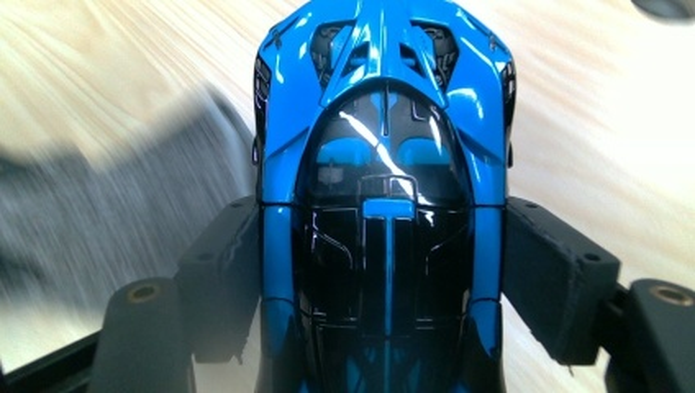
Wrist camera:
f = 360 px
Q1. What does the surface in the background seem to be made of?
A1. Light wood or wood-look laminate

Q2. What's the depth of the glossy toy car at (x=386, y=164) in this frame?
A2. about 7.6 cm

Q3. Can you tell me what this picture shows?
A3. A shiny blue and black toy car is held between two dark gripper fingers above a light wood-grain surface, with a blurry dark grey item off to the left.

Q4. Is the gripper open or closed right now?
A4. Its jaws are closed around an object, though held well apart by its width.

